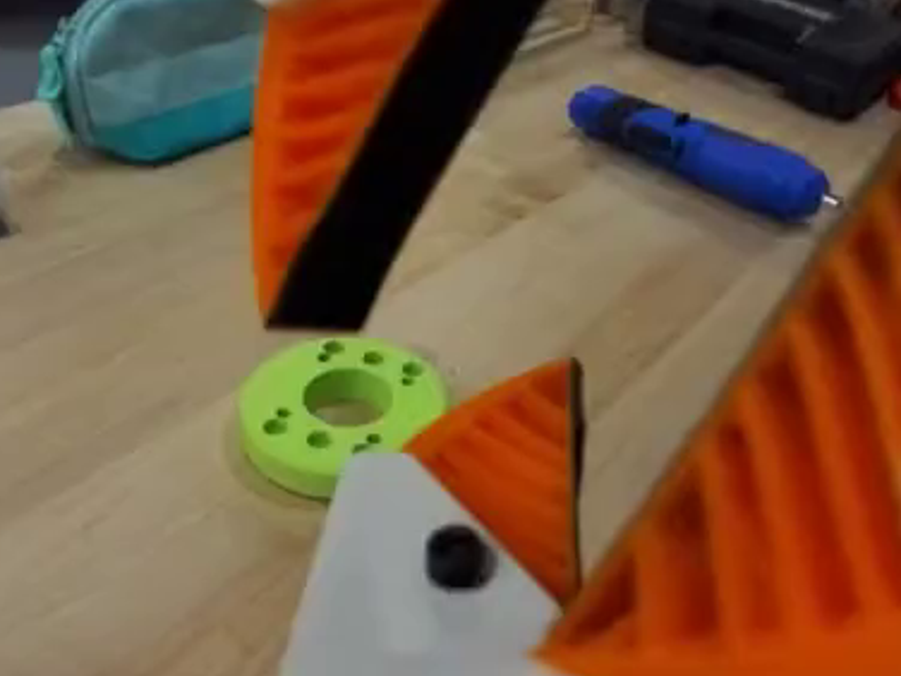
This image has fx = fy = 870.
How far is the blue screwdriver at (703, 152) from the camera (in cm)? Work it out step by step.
Real span ≈ 4.5 cm
Edges: (692, 184), (713, 125)
Apparent span = √((713 - 692)² + (184 - 125)²) = 63 px
Distance from the camera = focal length · real span / apparent span = 870 · 4.5 / 63 = 62.1 cm
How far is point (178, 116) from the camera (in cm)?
55.2
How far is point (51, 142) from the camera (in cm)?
55.1
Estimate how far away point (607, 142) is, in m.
0.686
